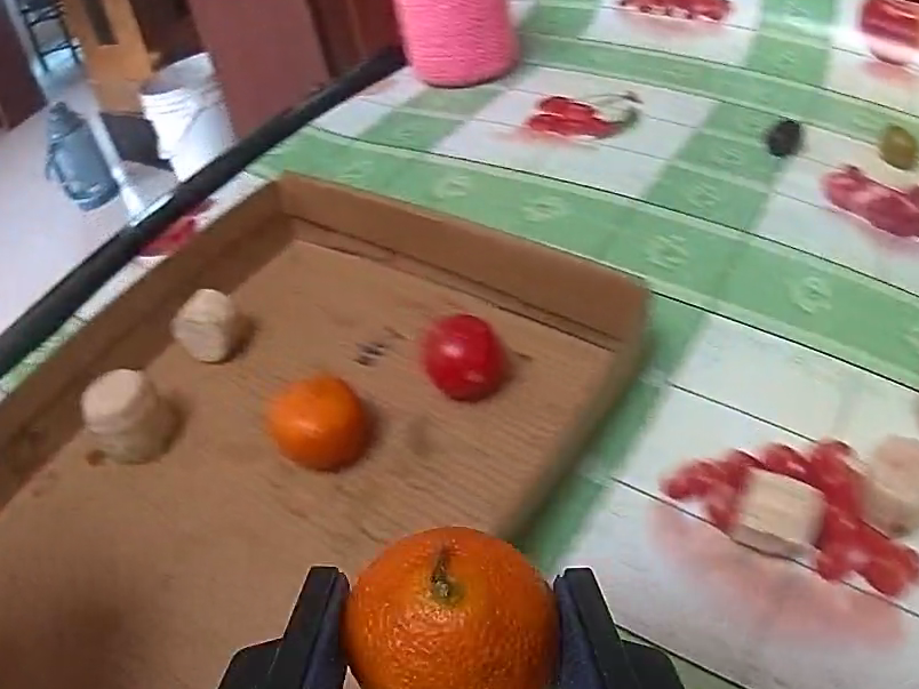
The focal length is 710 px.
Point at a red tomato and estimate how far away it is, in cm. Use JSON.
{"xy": [463, 357], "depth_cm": 24.4}
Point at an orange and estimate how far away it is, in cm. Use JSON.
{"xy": [450, 619], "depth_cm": 9.9}
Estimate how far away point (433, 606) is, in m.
0.100
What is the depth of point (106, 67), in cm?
194.5
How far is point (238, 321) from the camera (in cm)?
29.2
